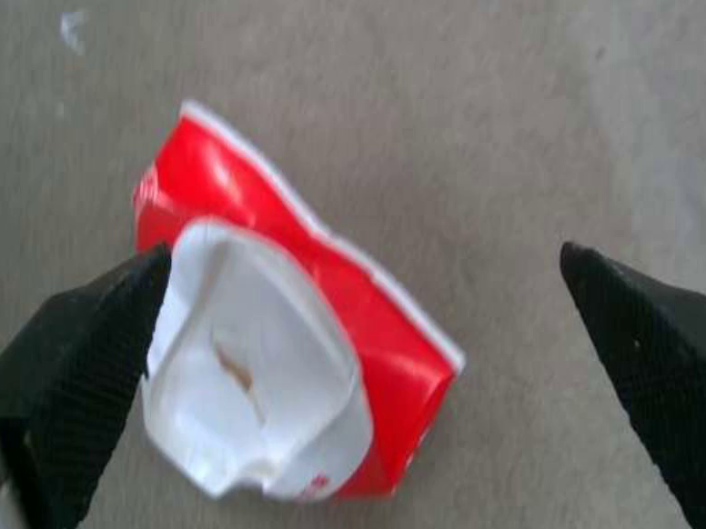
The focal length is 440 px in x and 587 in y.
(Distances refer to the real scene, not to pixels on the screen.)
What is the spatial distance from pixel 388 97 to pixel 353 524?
0.523 feet

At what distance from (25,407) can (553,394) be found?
22.5cm

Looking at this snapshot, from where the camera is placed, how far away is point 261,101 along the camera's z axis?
0.218m

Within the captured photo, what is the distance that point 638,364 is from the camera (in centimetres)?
9.7

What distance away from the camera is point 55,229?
0.186m

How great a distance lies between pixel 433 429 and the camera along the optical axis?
216 mm

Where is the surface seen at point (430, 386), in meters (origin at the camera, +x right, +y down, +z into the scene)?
(0.035, 0.042, 0.204)

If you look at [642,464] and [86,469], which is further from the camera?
[642,464]

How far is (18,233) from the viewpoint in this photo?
184 mm

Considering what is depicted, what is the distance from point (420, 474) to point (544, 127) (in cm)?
15.9

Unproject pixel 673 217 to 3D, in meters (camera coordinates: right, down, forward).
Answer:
(0.185, -0.020, 0.266)

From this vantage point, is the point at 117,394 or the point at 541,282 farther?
the point at 541,282

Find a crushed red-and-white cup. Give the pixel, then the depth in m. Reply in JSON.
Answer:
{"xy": [289, 361], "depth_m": 0.181}

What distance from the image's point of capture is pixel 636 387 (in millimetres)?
98

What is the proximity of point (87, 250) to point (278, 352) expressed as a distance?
0.303 feet

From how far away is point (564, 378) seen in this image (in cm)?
23.2

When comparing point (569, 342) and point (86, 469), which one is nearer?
point (86, 469)

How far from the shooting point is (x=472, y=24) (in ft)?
0.845
